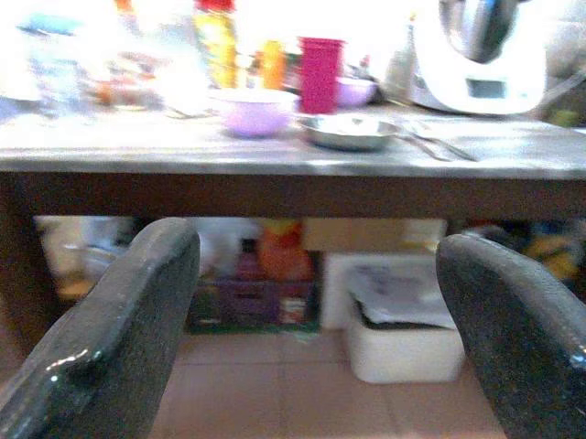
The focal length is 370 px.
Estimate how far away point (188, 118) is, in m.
0.761
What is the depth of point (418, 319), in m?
0.919
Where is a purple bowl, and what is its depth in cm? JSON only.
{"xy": [354, 91], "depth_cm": 92.5}
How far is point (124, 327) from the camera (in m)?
0.060
